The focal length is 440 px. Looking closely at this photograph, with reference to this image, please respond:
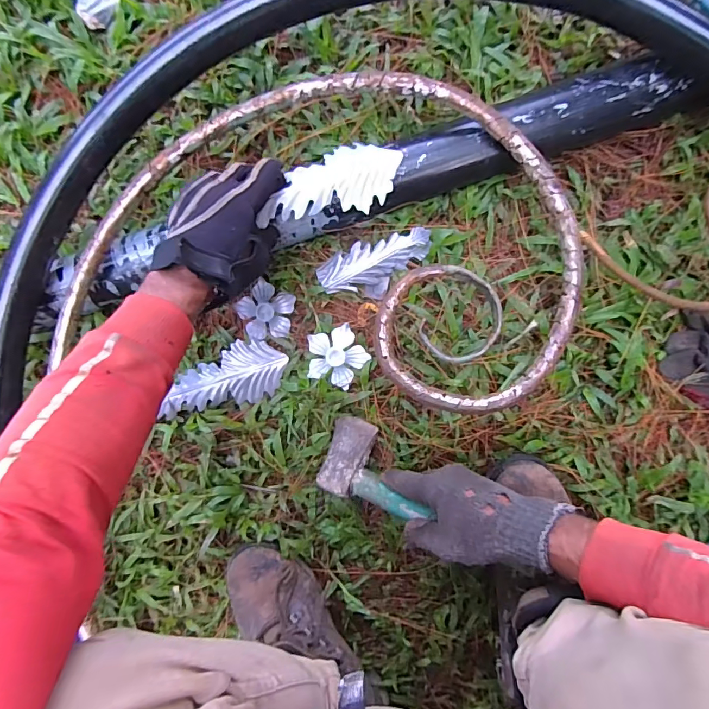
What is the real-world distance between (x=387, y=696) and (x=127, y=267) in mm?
620

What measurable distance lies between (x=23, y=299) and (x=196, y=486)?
11.93 inches

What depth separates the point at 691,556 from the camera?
32.1cm

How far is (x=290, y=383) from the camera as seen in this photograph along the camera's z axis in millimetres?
565

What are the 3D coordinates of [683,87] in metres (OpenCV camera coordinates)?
(0.359, -0.291, 0.475)

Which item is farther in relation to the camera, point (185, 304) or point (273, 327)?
point (273, 327)

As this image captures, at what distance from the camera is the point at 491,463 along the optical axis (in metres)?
0.539

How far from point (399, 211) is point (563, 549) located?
403 millimetres

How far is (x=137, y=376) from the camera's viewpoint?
323 millimetres

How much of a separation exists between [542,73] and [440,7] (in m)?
0.151

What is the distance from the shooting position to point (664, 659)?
0.713 feet

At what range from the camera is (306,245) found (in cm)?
55.8

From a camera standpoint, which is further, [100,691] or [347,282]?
[347,282]

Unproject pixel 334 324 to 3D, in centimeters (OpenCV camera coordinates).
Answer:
(-2.6, -3.9, 56.3)

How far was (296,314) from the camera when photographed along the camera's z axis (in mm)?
570

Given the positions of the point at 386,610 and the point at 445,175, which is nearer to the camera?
the point at 445,175

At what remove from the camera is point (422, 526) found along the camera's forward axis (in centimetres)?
45.2

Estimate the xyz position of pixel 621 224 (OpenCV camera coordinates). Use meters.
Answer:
(0.315, -0.153, 0.513)

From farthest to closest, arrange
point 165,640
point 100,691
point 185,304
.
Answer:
1. point 185,304
2. point 165,640
3. point 100,691

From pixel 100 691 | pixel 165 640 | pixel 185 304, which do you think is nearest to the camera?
pixel 100 691

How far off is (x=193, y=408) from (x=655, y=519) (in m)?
0.591

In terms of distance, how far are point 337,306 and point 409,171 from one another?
180 mm

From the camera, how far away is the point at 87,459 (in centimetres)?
28.5
